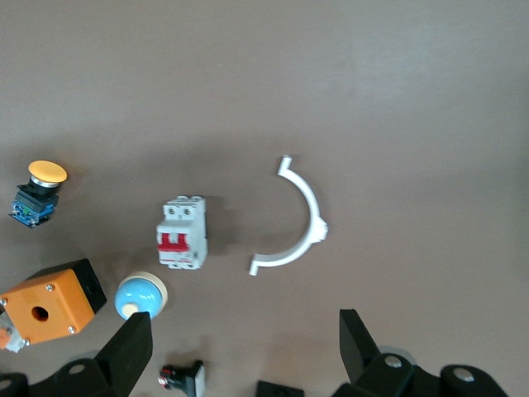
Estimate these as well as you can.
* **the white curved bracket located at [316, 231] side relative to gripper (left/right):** right
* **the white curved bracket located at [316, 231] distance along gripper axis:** 0.213 m
